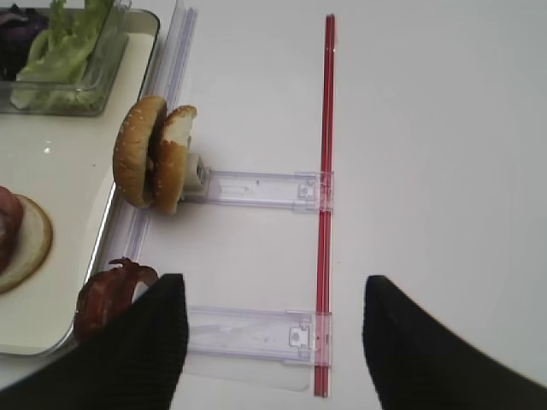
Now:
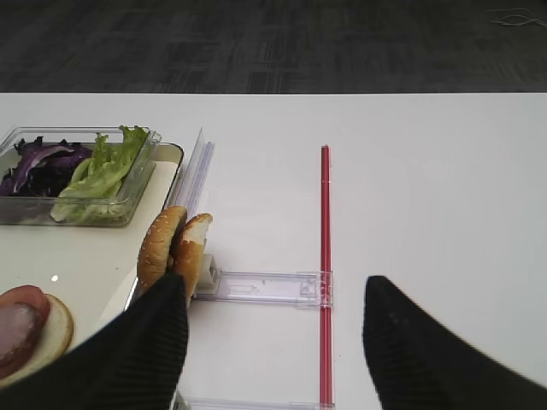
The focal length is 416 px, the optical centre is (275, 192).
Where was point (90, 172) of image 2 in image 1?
[49, 47]
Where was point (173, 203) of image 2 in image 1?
[151, 88]
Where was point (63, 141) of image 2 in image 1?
[14, 6]
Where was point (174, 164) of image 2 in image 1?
[150, 37]
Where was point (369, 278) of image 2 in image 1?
on the gripper
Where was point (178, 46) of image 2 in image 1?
out of view
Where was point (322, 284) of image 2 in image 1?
[322, 186]
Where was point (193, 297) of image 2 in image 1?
[181, 200]
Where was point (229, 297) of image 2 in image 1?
[220, 199]
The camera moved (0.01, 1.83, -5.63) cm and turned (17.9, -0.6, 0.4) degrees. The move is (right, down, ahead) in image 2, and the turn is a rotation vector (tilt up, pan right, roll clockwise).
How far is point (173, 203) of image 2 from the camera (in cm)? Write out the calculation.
In image 1: (151, 88)
Lens distortion: small
Without the rotation = (151, 88) rotated by (-17.9, 0.6, -0.4) degrees = (159, 221)
Disparity in y = 221 - 203 = 18 px
Pixels from centre = 221 - 192 = 29 px
Depth = (focal length * move down - pixels from centre * move ahead) / disparity = (416 * 1.83 - 29 * (-5.63)) / 18 = (761.28 - (-163.27)) / 18 = 924.55 / 18 = 51.4 cm
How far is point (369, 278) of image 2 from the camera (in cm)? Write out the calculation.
In image 1: it moves with the camera, so can't triangulate
Estimated depth ≈ 11.7 cm
